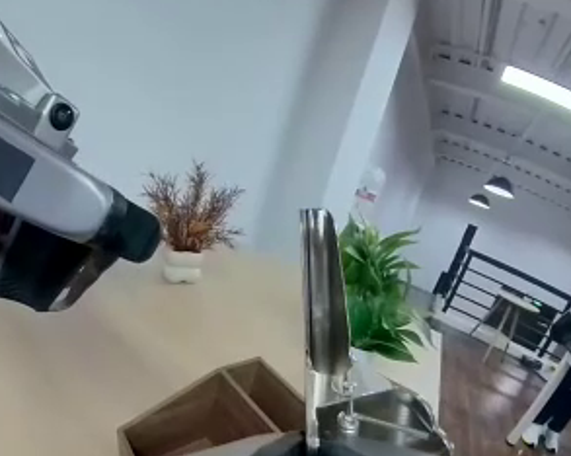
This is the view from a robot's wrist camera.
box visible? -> Yes.
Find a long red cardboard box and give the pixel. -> I'd need a view that shows the long red cardboard box, and this one doesn't.
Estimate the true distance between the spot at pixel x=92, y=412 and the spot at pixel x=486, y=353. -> 326.4 centimeters.
